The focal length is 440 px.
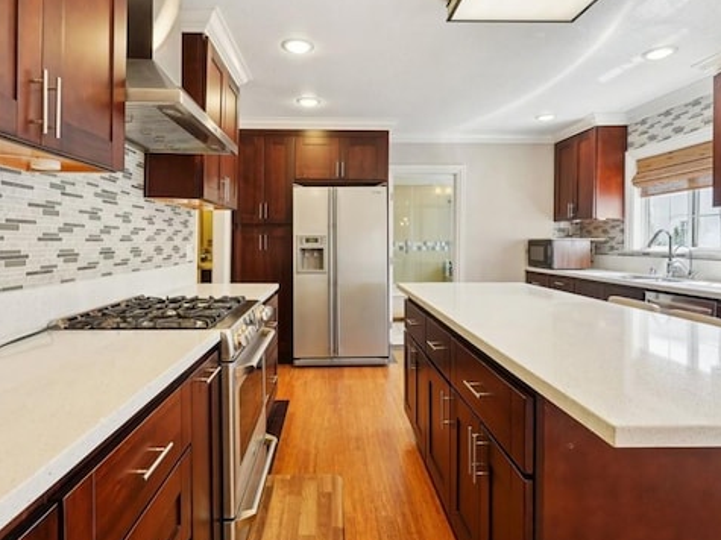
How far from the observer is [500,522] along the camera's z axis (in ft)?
3.97

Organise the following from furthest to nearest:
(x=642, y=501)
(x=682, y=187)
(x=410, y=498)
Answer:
(x=682, y=187) > (x=410, y=498) > (x=642, y=501)

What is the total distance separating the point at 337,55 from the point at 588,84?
2.07m

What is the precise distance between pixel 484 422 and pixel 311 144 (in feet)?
11.8

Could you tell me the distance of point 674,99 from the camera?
3.84 m

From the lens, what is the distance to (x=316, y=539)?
70.4 inches

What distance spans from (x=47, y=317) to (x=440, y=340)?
1.46 meters

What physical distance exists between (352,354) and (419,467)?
193 cm

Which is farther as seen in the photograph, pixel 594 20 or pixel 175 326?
pixel 594 20

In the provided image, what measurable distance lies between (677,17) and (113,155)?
116 inches

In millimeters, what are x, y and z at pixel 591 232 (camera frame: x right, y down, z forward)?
(2600, -430, 5133)

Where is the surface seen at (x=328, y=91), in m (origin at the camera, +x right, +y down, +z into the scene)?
(-0.26, -1.44, 3.50)

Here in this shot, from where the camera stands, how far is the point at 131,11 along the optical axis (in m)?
1.71

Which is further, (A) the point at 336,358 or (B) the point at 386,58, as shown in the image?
(A) the point at 336,358

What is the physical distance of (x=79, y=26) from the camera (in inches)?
41.5

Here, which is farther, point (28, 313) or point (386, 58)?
point (386, 58)

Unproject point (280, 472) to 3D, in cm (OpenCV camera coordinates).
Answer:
(-41, 103, 227)

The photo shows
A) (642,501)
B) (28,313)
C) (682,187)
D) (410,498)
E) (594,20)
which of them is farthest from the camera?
(682,187)

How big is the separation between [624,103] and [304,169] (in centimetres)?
302

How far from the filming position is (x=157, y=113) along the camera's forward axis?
1.55 meters

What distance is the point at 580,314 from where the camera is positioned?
5.96 feet

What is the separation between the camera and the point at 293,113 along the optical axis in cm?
406

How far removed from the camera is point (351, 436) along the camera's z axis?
272 cm
